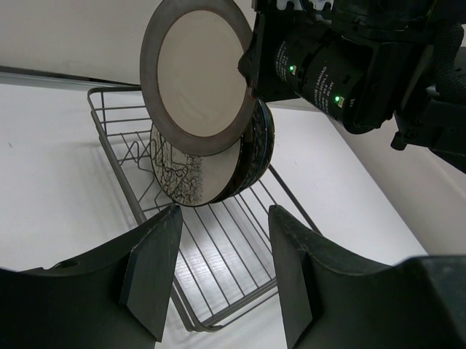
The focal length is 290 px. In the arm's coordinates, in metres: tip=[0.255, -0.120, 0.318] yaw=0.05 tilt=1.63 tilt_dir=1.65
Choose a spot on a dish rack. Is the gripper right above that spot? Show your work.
Dish rack: at (223, 279)
Where the gripper would land: (135, 343)
Gap right in the image: about 0.116 m
Gap up in the image: about 0.101 m
Image right, in the arm's axes = (cos(yaw), sin(yaw)) = (cos(0.05), sin(0.05)) = (0.999, 0.050)
Image up, in the arm's axes = (-sin(yaw), cos(yaw)) = (-0.050, 0.999)
Move = gap right * image right + gap up * image up = 0.116 * (0.999, 0.050) + 0.101 * (-0.050, 0.999) = (0.111, 0.107) m
New position = tip + move = (0.255, -0.120) + (0.111, 0.107) = (0.366, -0.013) m
Length of the move = sqrt(0.111^2 + 0.107^2) = 0.154 m
Lined up (within 0.02 m)? 0.154 >= 0.02, so no
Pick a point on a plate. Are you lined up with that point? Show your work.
Plate: at (199, 105)
Where the gripper would land: (135, 343)
Gap right in the image: about 0.003 m
Gap up in the image: about 0.271 m
Image right, in the arm's axes = (cos(yaw), sin(yaw)) = (cos(0.05), sin(0.05)) = (0.999, 0.050)
Image up, in the arm's axes = (-sin(yaw), cos(yaw)) = (-0.050, 0.999)
Move = gap right * image right + gap up * image up = 0.003 * (0.999, 0.050) + 0.271 * (-0.050, 0.999) = (-0.011, 0.271) m
New position = tip + move = (0.255, -0.120) + (-0.011, 0.271) = (0.244, 0.151) m
Length of the move = sqrt((-0.011)^2 + 0.271^2) = 0.271 m
Lined up (within 0.02 m)? 0.271 >= 0.02, so no
